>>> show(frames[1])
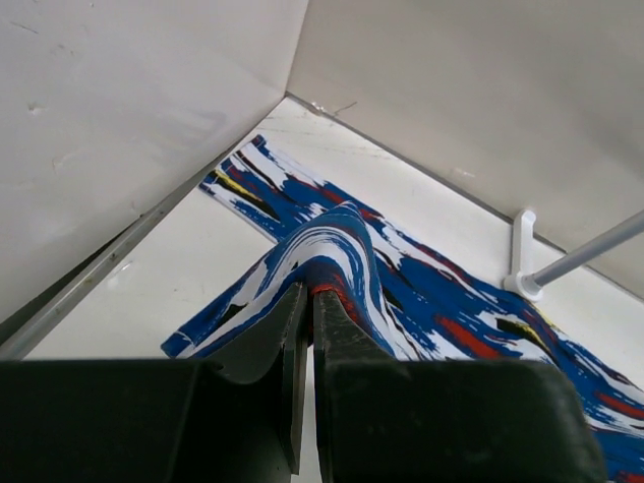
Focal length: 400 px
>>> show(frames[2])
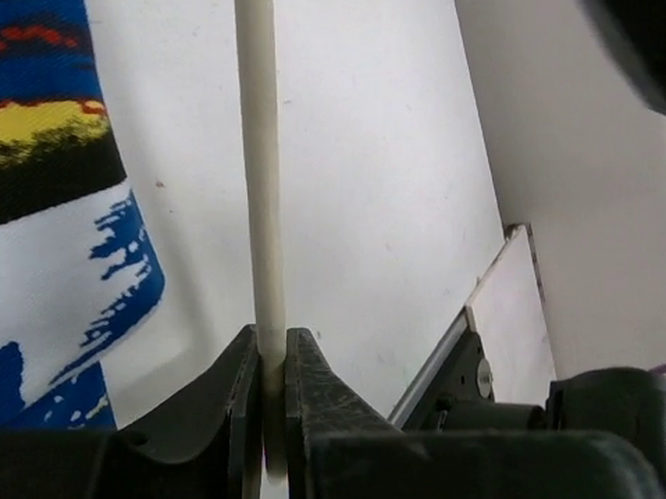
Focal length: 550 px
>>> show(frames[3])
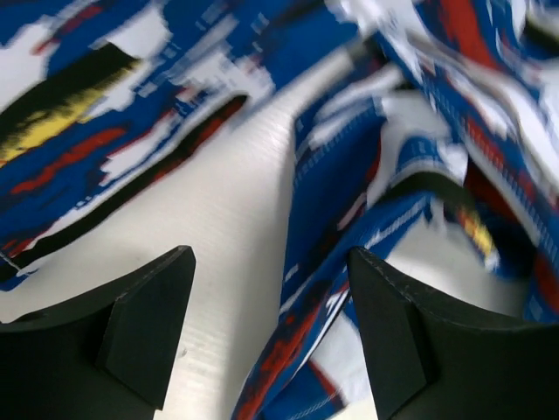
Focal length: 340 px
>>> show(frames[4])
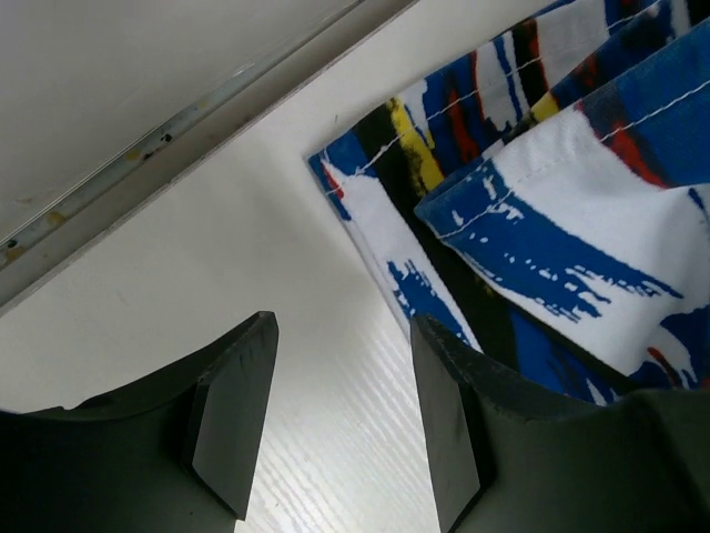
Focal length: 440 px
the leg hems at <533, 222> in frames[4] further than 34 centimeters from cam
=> No.
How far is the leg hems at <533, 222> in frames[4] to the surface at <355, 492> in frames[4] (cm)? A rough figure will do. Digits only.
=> 14
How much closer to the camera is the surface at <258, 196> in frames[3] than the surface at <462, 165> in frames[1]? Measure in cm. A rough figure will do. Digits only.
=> 52
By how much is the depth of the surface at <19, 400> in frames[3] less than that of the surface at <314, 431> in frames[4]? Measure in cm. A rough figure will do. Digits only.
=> 13
